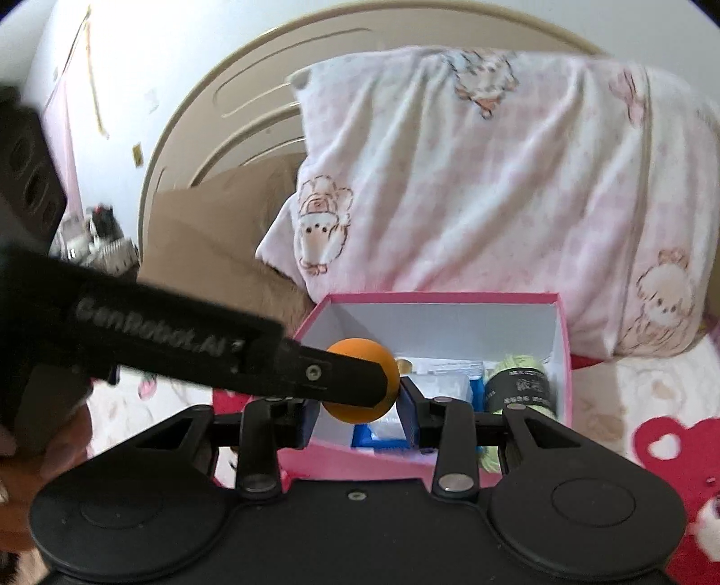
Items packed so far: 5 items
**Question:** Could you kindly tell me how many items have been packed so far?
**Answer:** 5 items

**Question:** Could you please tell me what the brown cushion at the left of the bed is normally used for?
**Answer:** Resting or supporting the head or back

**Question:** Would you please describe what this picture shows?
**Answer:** A black gripper and another black arm-like device labelled GenRobot.AI are in front of an open pink-edged box of small items and a round orange object, on a bed with a pink and white patterned blanket or pillow against a curved headboard.

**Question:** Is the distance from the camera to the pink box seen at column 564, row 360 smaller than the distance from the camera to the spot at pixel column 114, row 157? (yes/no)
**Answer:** Yes.

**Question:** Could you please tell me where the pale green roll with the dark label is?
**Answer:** It is in the open box, on the right side.

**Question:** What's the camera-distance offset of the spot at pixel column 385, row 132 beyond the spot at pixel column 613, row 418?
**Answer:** Approximately 12.0 centimeters.

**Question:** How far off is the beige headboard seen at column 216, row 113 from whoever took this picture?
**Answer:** Approximately 66.1 centimeters.

